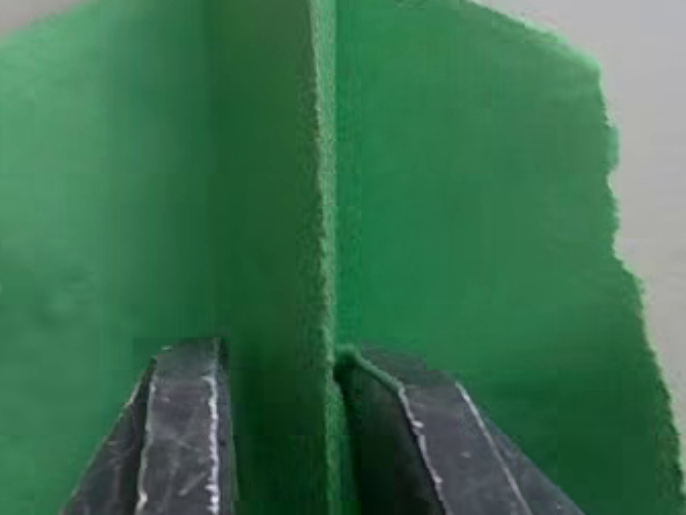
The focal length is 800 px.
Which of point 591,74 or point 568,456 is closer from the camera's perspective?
point 568,456

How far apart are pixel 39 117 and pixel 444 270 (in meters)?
0.06

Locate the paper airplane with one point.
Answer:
[282, 295]

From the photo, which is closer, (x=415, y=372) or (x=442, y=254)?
(x=415, y=372)

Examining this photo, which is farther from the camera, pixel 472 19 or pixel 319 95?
pixel 472 19

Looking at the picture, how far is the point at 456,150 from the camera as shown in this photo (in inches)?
4.65

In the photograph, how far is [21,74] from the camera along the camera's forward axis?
107 mm

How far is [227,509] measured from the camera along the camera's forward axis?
63mm

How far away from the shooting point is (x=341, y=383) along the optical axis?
8.8 centimetres

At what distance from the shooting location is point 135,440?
0.07 metres

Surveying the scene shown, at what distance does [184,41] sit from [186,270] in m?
0.04

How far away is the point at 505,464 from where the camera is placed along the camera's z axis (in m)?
0.07

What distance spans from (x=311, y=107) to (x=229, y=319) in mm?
31

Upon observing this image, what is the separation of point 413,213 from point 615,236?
0.100 ft

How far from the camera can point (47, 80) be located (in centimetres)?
10.8

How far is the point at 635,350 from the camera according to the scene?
0.11 meters

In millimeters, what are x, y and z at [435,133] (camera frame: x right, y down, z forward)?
(13, -18, 119)

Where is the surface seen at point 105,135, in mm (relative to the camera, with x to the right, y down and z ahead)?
(-33, -17, 109)
